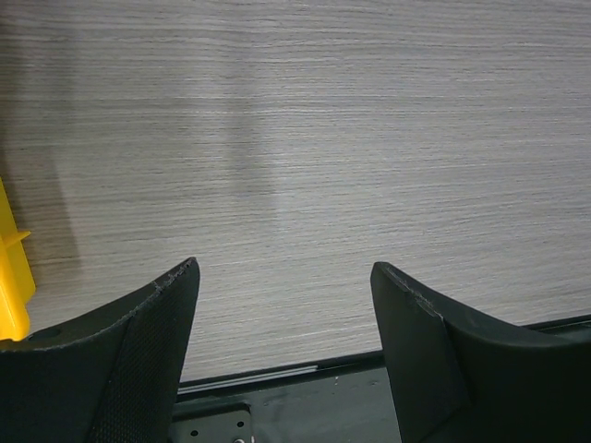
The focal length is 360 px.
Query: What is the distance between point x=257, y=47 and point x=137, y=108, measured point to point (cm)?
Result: They're about 9.6 cm apart.
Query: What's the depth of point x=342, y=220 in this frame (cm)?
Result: Roughly 31.0 cm from the viewpoint.
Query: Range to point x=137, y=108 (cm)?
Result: About 25.2 cm.
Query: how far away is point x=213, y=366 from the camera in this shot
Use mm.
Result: That's 313 mm.
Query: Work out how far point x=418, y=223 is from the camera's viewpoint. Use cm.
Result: Close to 33.0 cm.
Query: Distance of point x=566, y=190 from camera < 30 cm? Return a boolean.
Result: false
